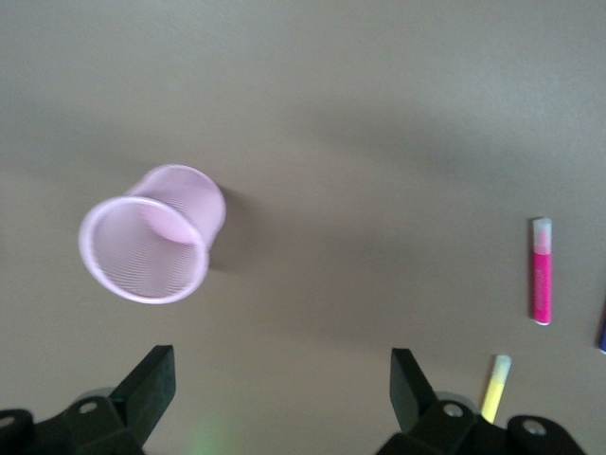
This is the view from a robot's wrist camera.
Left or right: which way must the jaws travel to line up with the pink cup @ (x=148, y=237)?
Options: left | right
left
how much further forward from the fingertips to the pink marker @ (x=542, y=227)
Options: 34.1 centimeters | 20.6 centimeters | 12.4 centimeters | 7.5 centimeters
20.6 centimeters
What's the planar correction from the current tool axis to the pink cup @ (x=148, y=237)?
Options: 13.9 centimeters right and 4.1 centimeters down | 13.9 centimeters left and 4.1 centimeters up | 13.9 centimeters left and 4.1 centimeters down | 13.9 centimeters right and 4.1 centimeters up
13.9 centimeters left and 4.1 centimeters up
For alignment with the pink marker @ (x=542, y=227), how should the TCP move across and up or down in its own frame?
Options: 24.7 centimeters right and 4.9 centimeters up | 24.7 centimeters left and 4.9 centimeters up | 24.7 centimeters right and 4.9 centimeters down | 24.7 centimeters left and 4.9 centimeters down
24.7 centimeters right and 4.9 centimeters up
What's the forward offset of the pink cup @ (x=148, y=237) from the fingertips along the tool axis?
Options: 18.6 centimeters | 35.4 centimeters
18.6 centimeters
